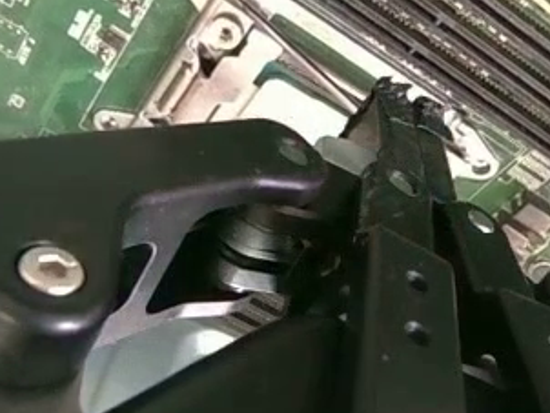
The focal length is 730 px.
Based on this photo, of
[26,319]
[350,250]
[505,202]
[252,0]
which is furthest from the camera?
[505,202]

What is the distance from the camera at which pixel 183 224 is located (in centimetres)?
9.7

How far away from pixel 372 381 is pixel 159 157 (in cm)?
4.1

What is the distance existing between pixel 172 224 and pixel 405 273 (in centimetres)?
3.0

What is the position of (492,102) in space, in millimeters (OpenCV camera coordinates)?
(57, -27, 186)

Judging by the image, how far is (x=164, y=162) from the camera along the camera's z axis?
95 mm

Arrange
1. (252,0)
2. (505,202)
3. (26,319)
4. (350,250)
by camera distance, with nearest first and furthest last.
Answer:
(26,319) → (350,250) → (252,0) → (505,202)

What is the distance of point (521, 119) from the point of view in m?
0.187

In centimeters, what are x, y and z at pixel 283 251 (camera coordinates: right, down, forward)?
(0.1, 0.7, 11.1)

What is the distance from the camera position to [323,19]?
0.597ft

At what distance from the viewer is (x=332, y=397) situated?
0.076 m

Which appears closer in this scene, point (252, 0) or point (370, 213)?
point (370, 213)

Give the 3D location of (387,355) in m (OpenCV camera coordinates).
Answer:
(0.012, 0.016, 0.076)

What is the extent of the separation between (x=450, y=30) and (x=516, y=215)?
6.2cm

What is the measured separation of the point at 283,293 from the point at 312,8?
9.5cm

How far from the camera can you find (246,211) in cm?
10.6

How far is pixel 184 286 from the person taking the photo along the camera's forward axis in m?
0.107

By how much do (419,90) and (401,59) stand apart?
1.2 centimetres

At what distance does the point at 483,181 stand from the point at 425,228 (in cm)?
10.4

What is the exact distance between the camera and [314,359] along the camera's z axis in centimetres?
8.2

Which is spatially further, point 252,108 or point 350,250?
point 252,108

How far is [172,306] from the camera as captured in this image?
0.339 ft

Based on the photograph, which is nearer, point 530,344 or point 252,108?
point 530,344
